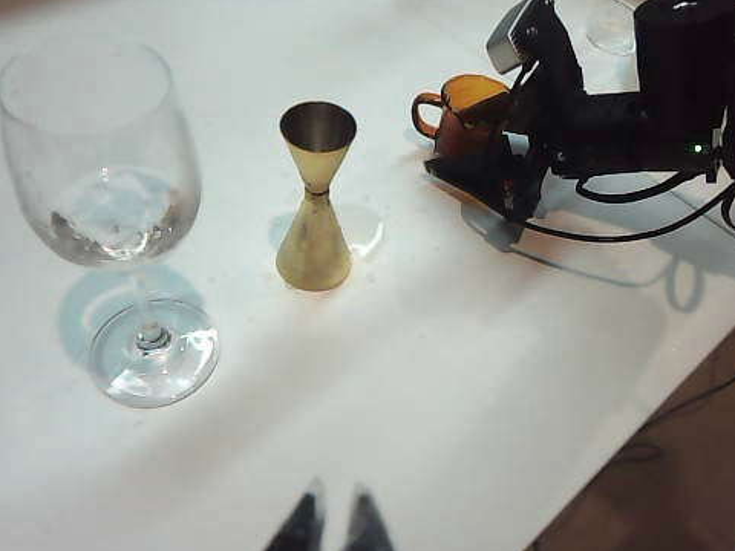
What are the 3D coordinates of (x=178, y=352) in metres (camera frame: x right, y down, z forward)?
(-0.114, 0.046, 0.430)

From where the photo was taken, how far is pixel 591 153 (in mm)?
472

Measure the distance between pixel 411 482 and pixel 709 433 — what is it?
87.6 centimetres

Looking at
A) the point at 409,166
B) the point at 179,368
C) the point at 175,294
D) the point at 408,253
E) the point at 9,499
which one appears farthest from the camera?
the point at 409,166

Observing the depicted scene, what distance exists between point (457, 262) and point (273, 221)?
136mm

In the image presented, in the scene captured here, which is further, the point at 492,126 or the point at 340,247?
the point at 492,126

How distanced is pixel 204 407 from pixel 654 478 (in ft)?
2.780

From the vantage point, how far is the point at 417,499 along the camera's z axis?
392mm

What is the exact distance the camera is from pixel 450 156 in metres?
0.525

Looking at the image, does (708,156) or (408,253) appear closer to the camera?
(708,156)

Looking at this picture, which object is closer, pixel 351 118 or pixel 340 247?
pixel 351 118

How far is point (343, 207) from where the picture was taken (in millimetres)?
519

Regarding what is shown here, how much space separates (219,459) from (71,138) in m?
0.203

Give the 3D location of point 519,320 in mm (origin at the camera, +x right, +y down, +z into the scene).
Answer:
(104, 31, 471)

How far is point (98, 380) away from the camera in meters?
0.418

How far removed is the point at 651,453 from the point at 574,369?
2.347 feet

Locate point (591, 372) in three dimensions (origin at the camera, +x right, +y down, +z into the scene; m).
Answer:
(0.147, 0.064, 0.451)

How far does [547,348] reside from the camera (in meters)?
0.459

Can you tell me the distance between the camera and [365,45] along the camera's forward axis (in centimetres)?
64.7

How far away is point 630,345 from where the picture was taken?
1.531 feet

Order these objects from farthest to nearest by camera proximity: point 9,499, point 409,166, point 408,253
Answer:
point 409,166 → point 408,253 → point 9,499

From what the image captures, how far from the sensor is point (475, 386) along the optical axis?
1.437 feet

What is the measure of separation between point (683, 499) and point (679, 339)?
670 mm
